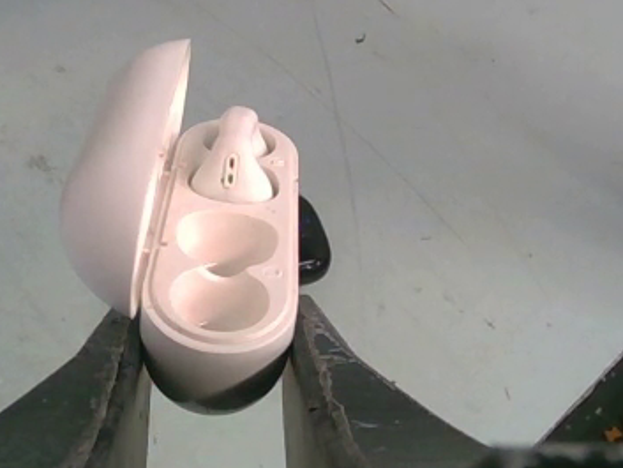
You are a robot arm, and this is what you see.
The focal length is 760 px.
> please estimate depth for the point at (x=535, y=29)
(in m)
It's roughly 0.582m from the lens.
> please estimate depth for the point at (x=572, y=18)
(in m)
It's roughly 0.604m from the lens.
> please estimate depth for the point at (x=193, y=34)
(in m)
It's roughly 0.475m from the lens.
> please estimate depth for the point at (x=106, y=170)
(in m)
It's roughly 0.109m from the lens.
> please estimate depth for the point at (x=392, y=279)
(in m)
It's roughly 0.414m from the lens.
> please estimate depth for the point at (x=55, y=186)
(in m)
It's roughly 0.384m from the lens.
